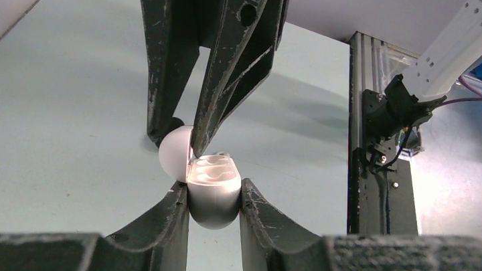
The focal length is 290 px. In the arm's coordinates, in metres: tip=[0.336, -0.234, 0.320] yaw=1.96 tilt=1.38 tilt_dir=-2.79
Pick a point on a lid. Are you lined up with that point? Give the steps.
Lid: pixel (174, 154)
Going straight down, the gripper lands at: (217, 185)
Offset right in the image ≈ -0.023 m
Offset up in the image ≈ 0.003 m
Image right, in the arm's axes = (cos(yaw), sin(yaw)) = (cos(1.96), sin(1.96)) = (-0.379, 0.925)
Image up, in the arm's axes = (-sin(yaw), cos(yaw)) = (-0.925, -0.379)
Move = offset right · image right + offset up · image up = -0.023 · (-0.379, 0.925) + 0.003 · (-0.925, -0.379) = (0.006, -0.022) m
Target = tip + move = (0.336, -0.234) + (0.006, -0.022) = (0.342, -0.256) m
Distance to move = √(0.006² + (-0.022)²) = 0.023 m
Lined up (within 0.02 m)? 0.023 ≥ 0.02, so no
